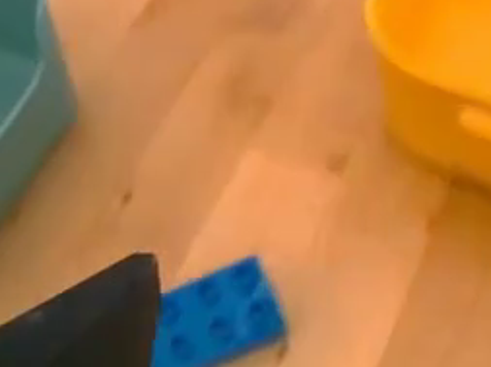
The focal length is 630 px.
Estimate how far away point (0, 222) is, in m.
0.284
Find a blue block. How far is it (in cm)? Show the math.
Pixel: (224, 319)
Edges: (185, 286), (219, 363)
Span in pixels = √((219 - 185)² + (363 - 286)²) = 84 px
Physical span ≈ 3.3 cm
Depth = focal length · physical span / span in pixels = 630 · 3.3 / 84 = 24.8 cm
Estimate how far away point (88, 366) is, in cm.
7.3
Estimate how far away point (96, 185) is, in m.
0.294
